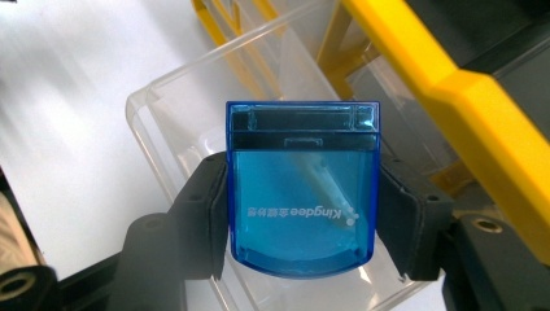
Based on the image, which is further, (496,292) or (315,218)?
(315,218)

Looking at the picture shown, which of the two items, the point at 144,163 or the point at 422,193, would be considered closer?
the point at 422,193

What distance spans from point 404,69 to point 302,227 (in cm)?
7.3

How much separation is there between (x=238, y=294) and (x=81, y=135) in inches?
12.37

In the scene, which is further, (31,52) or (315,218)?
(31,52)

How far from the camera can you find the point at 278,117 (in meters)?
0.081

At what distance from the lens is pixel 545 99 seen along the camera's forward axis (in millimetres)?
96

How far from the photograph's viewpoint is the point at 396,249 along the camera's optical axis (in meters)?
0.080

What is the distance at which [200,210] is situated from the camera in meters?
0.070

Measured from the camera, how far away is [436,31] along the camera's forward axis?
0.356ft

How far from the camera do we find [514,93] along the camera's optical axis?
0.316 feet

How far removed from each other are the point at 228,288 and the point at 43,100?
0.380 metres

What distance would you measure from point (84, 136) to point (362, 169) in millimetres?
437

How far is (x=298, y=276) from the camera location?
8.3cm

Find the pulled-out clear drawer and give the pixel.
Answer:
(195, 117)

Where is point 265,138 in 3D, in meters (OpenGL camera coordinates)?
(-0.003, 0.005, -0.081)

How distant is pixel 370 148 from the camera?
0.269 ft

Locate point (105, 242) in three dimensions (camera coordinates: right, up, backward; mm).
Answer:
(-226, -118, -375)

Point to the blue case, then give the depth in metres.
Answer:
[301, 188], 0.083 metres
